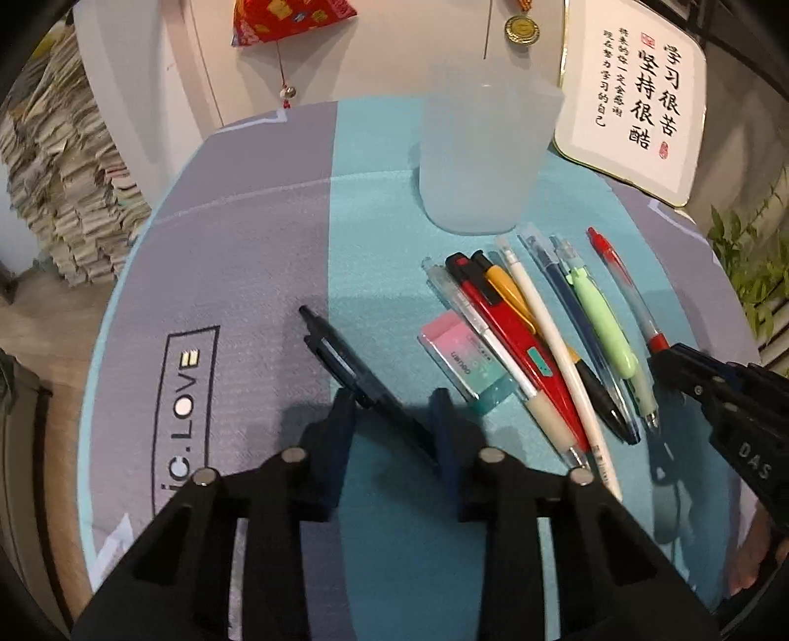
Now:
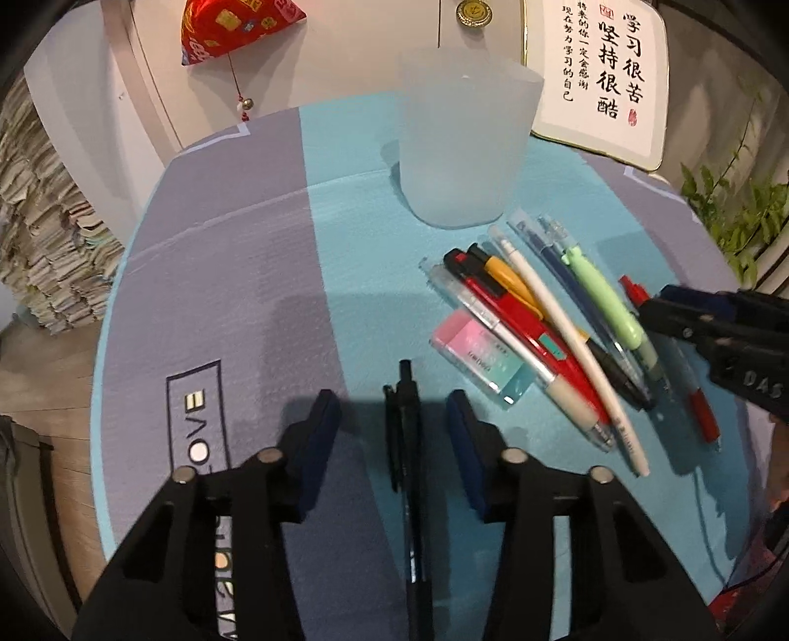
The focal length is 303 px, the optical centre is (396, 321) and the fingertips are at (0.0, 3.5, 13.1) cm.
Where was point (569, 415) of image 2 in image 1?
[546, 433]
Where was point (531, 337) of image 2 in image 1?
[519, 348]
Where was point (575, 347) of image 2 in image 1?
[563, 366]
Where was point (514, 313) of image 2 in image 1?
[505, 323]
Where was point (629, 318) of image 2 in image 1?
[626, 346]
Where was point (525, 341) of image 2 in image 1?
[512, 352]
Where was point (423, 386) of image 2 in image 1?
[403, 379]
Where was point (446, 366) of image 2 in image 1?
[429, 363]
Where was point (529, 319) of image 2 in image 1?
[520, 331]
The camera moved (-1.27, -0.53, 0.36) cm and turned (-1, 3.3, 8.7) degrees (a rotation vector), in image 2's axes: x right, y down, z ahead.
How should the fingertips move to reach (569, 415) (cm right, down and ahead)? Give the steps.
Same point in image 1: (546, 433)
Lens distortion: too large to triangulate
Estimated depth ≈ 11.8 cm
Right of the camera ≈ 8.0 cm
Down from the camera ≈ 4.3 cm
From the fingertips = (right, down, depth) - fingertips = (8.0, 4.3, 11.8) - (0.0, 3.5, 13.1) = (8.0, 0.8, -1.3) cm
Would closing now pinch that exact spot? no
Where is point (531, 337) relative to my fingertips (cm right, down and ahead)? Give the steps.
Same point in image 1: (519, 348)
Lens distortion: small
Corrected for the turn = (519, 348) rotated by (1, -3.3, -8.7) degrees = (501, 325)
Disparity in x = 501 - 531 = -30 px
Pixels from centre = 501 - 396 = 105 px
Depth = (focal length · move right - pixels from centre · move ahead) / disparity = (303 · (-1.27) - 105 · 0.36) / (-30) = (-384.81 - 37.8) / (-30) = -422.61 / (-30) = 14.1 cm
Right of the camera ≈ 6.8 cm
Down from the camera ≈ 0.8 cm
From the fingertips = (right, down, depth) - fingertips = (6.8, 0.8, 14.1) - (0.0, 3.5, 13.1) = (6.8, -2.7, 1.0) cm
Would closing now pinch that exact spot? no
